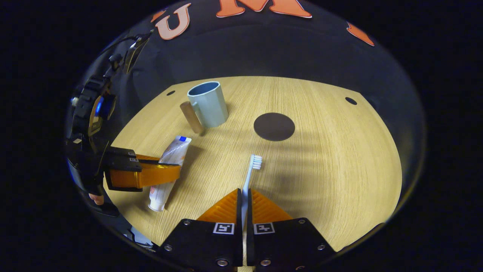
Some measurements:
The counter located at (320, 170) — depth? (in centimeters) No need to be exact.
17 cm
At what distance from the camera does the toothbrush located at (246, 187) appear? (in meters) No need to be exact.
0.15 m
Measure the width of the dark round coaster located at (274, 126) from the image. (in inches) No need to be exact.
4 in
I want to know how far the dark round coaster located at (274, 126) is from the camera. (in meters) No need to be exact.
0.25 m
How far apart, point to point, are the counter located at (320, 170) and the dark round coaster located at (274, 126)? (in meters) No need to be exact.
0.14 m
